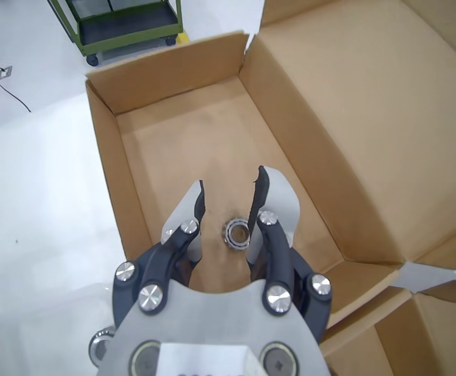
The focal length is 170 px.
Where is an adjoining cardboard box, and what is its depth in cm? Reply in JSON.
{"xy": [353, 115], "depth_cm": 16.2}
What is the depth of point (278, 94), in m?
0.205
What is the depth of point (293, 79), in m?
0.184
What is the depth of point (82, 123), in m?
0.239
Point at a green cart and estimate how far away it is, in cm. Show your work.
Location: (125, 25)
Endpoints: (67, 33), (179, 33)
Span in pixels = 179 - 67 = 112 px
True span ~ 61.8 cm
Depth = focal length * true span / span in pixels = 170 * 61.8 / 112 = 93.8 cm
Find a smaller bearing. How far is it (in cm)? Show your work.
Location: (235, 233)
Endpoints: (236, 217), (236, 250)
Span in pixels = 250 - 217 = 33 px
True span ~ 3.4 cm
Depth = focal length * true span / span in pixels = 170 * 3.4 / 33 = 17.5 cm
